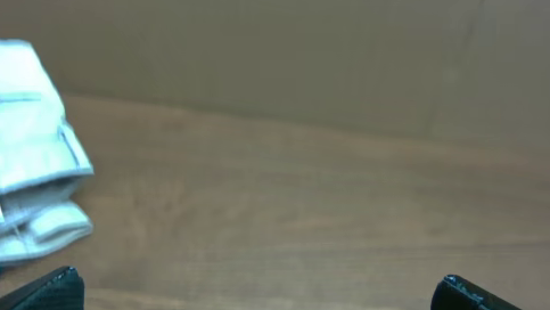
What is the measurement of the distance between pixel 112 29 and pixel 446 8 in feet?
1.68

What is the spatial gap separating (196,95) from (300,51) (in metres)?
0.18

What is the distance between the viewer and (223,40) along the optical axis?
572mm

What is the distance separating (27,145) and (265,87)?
37.9cm

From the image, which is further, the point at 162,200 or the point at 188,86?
the point at 188,86

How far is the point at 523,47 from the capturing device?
2.005ft

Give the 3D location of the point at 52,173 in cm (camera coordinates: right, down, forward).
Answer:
(-19.3, 1.6, 31.2)

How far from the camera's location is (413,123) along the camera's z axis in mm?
672

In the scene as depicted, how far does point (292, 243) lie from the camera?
1.295ft

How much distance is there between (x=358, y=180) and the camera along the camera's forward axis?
0.53 meters

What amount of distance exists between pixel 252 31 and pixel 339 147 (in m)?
0.23

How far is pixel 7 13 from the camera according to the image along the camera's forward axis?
53.2cm

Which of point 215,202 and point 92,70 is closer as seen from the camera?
point 215,202

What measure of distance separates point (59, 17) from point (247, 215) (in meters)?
0.42

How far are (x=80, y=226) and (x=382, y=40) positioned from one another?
0.50 metres

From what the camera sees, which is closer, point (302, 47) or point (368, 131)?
point (302, 47)

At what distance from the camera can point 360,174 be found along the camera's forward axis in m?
0.54

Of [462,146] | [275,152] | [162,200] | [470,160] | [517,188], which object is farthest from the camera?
[462,146]

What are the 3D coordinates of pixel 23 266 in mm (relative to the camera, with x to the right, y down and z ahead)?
(-217, 96, 308)

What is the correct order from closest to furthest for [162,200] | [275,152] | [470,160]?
[162,200] → [275,152] → [470,160]

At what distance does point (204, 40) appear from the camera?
0.57 m

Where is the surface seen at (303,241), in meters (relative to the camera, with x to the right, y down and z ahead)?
(0.030, 0.093, 0.401)

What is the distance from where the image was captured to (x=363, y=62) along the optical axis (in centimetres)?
60.5
